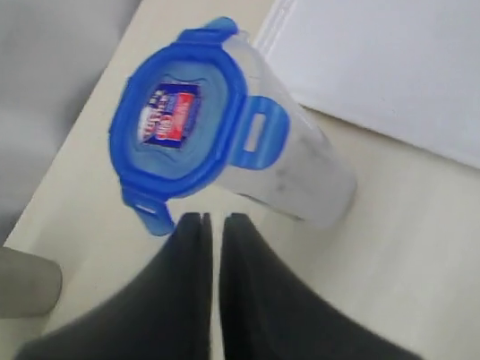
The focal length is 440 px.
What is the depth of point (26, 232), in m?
0.567
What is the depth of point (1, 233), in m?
0.570
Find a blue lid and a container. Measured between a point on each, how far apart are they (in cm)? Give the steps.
Blue lid: at (189, 81), depth: about 22.8 cm
Container: at (205, 115), depth: about 21.4 cm
Gap across the image: about 2.1 cm
Depth gap = 22.8 - 21.4 = 1.4 cm
Total distance = sqrt(gap across the image^2 + depth gap^2) = sqrt(2.1^2 + 1.4^2) = 2.5 cm
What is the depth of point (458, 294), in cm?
28.0
